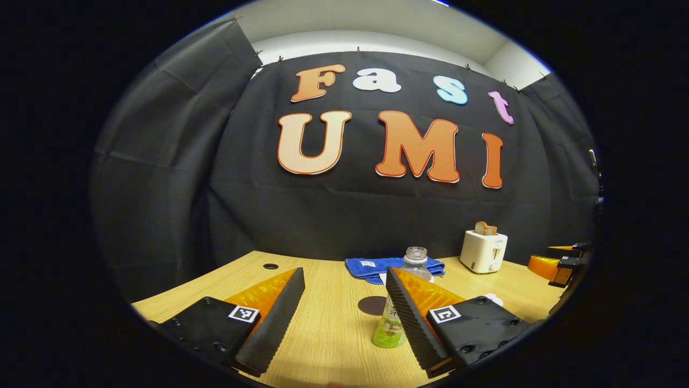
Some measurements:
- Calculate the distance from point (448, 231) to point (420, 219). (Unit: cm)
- 15.5 cm
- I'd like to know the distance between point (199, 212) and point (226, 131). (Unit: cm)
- 48.1 cm
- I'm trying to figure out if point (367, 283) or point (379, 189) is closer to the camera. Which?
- point (367, 283)
